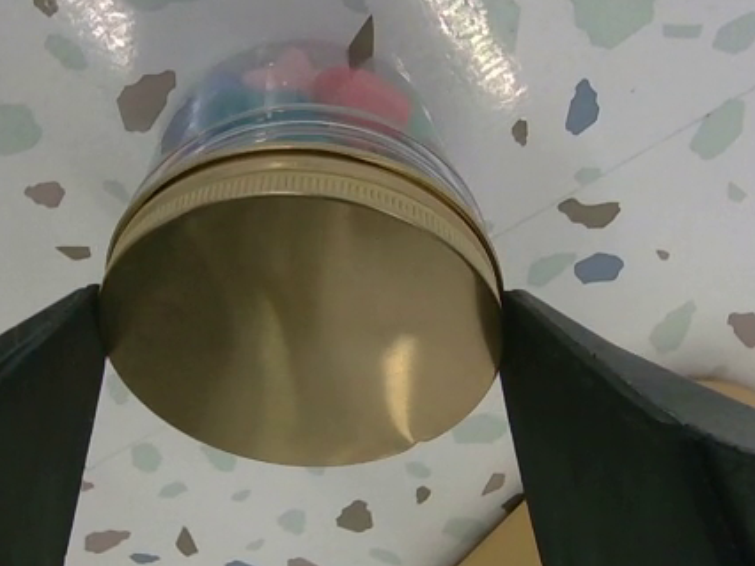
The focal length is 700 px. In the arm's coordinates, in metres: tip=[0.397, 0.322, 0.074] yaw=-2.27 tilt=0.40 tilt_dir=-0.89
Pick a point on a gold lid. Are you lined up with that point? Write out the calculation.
Gold lid: at (300, 298)
Spot straight below the gripper: (301, 300)
Error right in the image: about -0.002 m
Error up in the image: about 0.012 m
Image right, in the arm's axes = (cos(yaw), sin(yaw)) = (cos(-2.27), sin(-2.27)) = (-0.644, -0.765)
Image up, in the arm's axes = (-sin(yaw), cos(yaw)) = (0.765, -0.644)
Move = error right * image right + error up * image up = -0.002 * (-0.644, -0.765) + 0.012 * (0.765, -0.644) = (0.010, -0.006) m
Goal = tip + move = (0.397, 0.322) + (0.010, -0.006) = (0.407, 0.316) m
Length of the move = sqrt(0.010^2 + (-0.006)^2) = 0.012 m
Lined up (within 0.02 m)? 0.012 < 0.02, so yes
